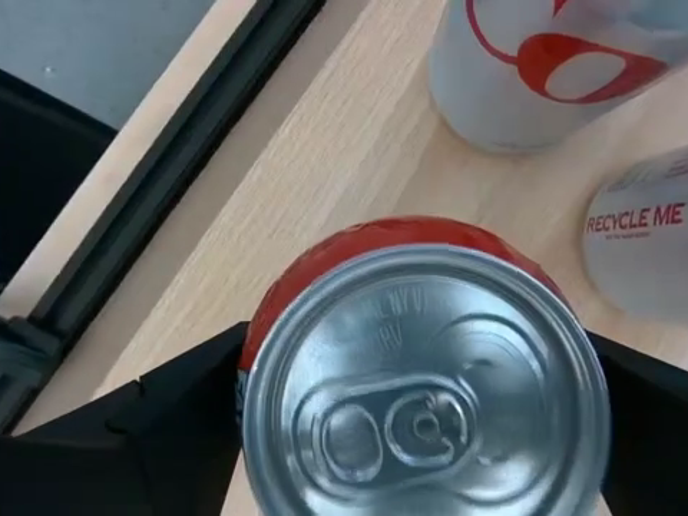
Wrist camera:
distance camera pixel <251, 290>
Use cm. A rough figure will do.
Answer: From where the picture was taken, pixel <251, 290> is about 19 cm away.
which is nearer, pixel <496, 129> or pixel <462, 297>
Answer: Of pixel <496, 129> and pixel <462, 297>, the lower depth value goes to pixel <462, 297>.
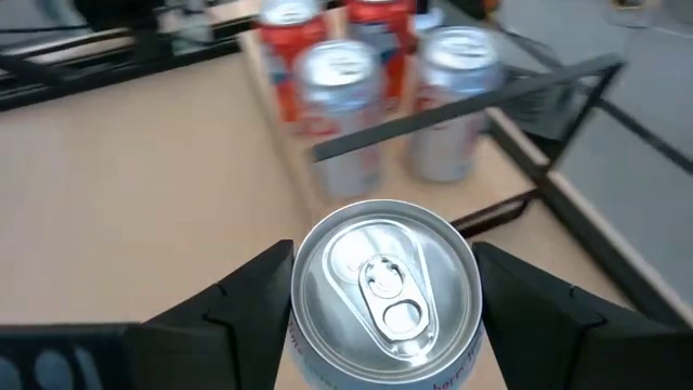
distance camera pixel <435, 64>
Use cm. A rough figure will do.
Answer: From where the picture was taken, pixel <435, 64> is about 25 cm away.
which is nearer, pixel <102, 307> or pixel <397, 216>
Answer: Of pixel <102, 307> and pixel <397, 216>, the lower depth value goes to pixel <397, 216>.
